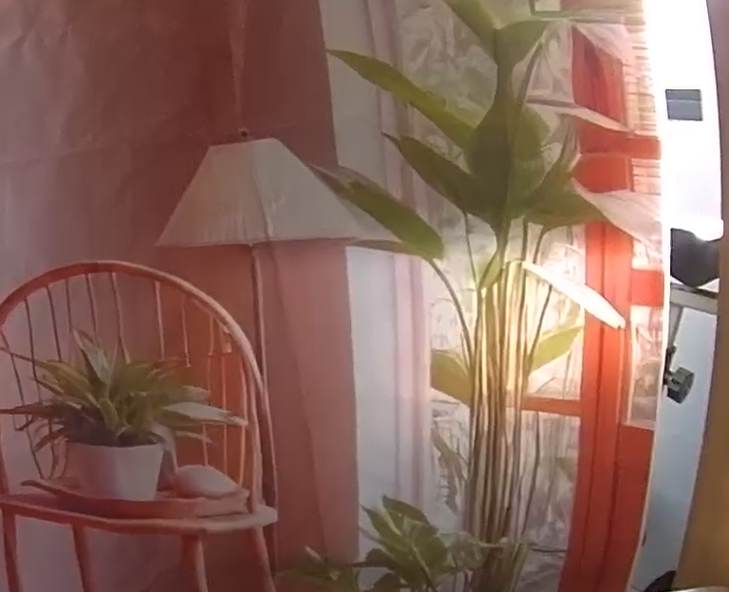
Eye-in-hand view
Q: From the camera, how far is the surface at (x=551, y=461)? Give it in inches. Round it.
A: Close to 33 inches.
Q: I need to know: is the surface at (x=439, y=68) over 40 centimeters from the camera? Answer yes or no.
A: yes
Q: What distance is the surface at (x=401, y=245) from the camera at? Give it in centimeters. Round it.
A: It's about 82 centimeters away.
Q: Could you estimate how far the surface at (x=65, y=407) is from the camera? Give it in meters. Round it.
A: It's about 0.89 meters away.
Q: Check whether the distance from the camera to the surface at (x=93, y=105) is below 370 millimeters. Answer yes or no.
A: no
